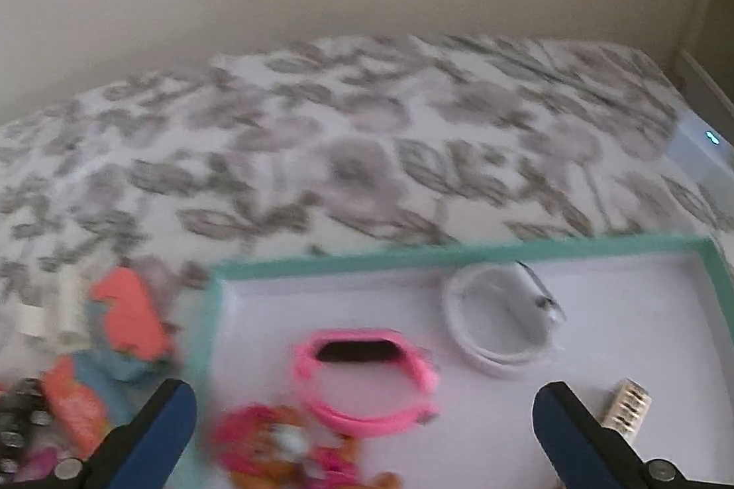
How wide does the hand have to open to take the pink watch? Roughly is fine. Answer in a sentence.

A gripper closing on the pink watch needs an opening of about 6 centimeters.

